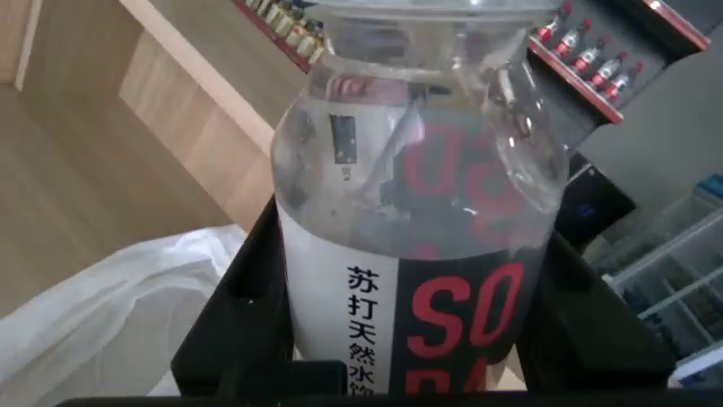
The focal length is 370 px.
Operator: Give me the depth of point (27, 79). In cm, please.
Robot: 51.6 cm
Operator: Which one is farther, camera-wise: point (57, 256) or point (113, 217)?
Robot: Point (113, 217)
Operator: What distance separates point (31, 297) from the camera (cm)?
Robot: 35.6 cm
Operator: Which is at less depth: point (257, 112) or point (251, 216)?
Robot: Point (257, 112)
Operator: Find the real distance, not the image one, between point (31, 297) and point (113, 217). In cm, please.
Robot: 13.3 cm
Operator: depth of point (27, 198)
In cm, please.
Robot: 42.0 cm
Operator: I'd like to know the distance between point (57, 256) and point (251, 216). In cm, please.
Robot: 23.9 cm
